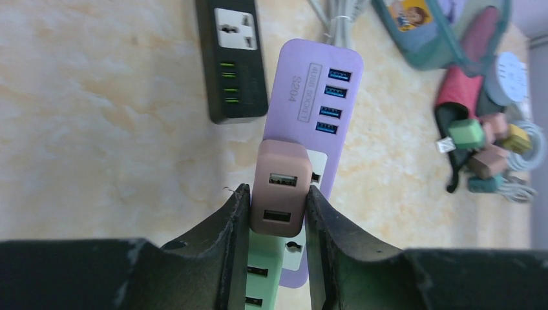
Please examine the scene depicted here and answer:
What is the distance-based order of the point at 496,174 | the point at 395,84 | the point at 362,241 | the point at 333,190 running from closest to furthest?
the point at 362,241 < the point at 333,190 < the point at 395,84 < the point at 496,174

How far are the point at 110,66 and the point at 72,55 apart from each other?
25mm

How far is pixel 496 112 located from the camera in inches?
23.27

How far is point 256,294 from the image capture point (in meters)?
0.151

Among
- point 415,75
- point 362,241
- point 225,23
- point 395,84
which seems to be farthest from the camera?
point 415,75

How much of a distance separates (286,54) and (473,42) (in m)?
0.438

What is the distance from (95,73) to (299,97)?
6.36 inches

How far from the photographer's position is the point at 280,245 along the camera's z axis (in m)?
0.151

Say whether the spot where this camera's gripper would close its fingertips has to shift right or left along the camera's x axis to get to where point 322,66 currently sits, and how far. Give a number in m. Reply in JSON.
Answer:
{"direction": "right", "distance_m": 0.025}

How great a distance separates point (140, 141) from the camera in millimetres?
225

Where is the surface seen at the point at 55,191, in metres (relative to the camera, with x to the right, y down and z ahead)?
(-0.157, 0.026, 0.194)

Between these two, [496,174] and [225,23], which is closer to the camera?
[225,23]

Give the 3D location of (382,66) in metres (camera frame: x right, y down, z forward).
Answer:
(0.148, -0.126, 0.398)

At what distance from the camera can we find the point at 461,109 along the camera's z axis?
477mm

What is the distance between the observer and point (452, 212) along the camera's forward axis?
47.9 cm

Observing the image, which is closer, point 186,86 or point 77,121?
point 77,121

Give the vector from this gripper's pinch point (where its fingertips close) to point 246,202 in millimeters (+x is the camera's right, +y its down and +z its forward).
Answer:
(-14, 1, -27)

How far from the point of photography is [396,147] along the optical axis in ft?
1.328

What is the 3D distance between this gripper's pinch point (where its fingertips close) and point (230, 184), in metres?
0.125

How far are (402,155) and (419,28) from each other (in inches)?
6.88

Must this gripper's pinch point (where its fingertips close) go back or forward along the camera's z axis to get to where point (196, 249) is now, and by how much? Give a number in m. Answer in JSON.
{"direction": "back", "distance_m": 0.080}

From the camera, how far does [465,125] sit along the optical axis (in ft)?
1.499

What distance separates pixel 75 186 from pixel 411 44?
0.432 metres

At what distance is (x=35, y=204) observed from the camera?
0.617ft

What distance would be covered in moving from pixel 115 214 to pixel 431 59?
428 mm

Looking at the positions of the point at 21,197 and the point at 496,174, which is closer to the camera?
the point at 21,197

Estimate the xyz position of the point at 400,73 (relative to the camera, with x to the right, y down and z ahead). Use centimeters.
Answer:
(18.6, -12.3, 42.2)
